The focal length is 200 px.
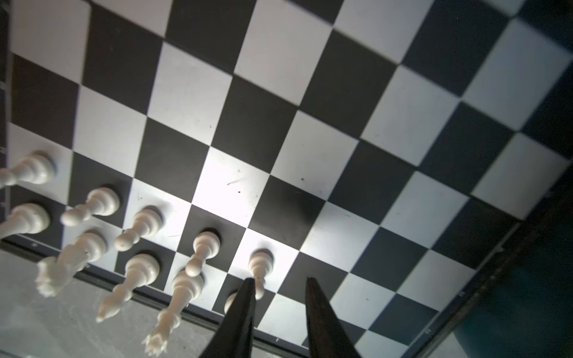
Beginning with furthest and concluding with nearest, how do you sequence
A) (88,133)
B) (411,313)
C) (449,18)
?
1. (411,313)
2. (88,133)
3. (449,18)

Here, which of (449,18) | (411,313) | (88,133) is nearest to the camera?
(449,18)

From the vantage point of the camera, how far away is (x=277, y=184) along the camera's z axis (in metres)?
0.11

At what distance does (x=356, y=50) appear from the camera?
0.310 feet

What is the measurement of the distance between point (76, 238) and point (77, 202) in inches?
0.85

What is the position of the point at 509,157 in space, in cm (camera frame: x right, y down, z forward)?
(12.1, -0.8, 10.6)

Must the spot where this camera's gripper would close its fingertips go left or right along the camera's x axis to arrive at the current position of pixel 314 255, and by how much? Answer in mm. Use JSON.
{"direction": "right", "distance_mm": 23}

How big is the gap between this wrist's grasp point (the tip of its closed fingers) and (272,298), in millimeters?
53

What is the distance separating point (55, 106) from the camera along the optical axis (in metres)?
0.11

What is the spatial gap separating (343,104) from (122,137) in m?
0.12

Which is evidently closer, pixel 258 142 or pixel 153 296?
pixel 258 142

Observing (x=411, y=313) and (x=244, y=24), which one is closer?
(x=244, y=24)

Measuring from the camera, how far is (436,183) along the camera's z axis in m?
0.11

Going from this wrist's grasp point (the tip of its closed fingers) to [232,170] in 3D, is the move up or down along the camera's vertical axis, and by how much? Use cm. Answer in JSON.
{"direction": "up", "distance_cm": 5.2}

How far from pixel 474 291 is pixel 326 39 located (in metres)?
0.17

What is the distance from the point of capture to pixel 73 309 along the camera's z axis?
178 millimetres

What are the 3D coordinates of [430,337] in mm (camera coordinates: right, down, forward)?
(108, 109, 143)

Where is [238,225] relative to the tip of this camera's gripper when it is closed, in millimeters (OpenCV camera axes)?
(-24, -21, 28)

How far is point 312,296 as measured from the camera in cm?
8.0

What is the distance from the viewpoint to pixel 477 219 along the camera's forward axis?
0.383ft

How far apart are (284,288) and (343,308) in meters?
0.04

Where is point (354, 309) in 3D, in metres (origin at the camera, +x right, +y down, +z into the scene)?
(0.051, 0.087, 0.138)

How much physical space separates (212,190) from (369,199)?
9.1 centimetres

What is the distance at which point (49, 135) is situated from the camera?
0.11 meters

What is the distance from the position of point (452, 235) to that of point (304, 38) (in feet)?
0.44

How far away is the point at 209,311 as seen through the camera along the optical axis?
0.14 metres
